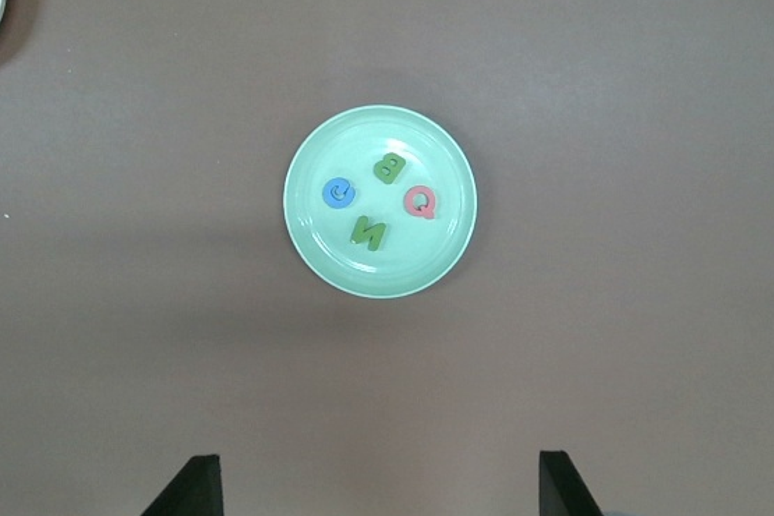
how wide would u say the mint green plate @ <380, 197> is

19.8 centimetres

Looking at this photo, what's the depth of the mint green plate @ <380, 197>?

57.4 centimetres

